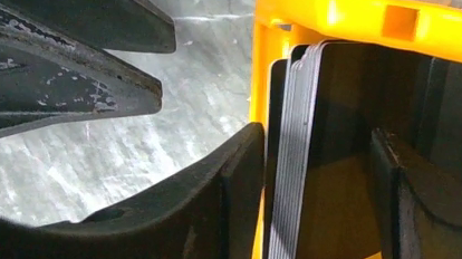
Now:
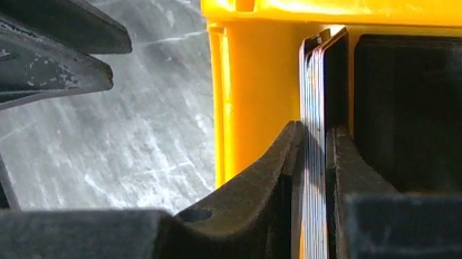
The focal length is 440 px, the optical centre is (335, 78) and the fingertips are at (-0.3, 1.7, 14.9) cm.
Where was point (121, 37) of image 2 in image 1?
[165, 33]
